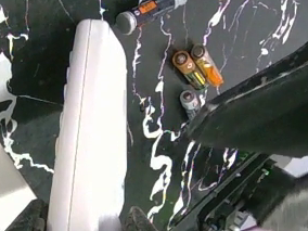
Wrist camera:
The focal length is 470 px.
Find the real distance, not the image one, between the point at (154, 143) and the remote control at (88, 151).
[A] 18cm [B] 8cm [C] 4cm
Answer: [A] 18cm
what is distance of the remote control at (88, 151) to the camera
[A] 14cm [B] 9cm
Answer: [A] 14cm
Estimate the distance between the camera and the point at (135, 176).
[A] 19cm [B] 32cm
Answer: [B] 32cm
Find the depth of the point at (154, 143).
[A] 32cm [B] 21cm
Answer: [A] 32cm
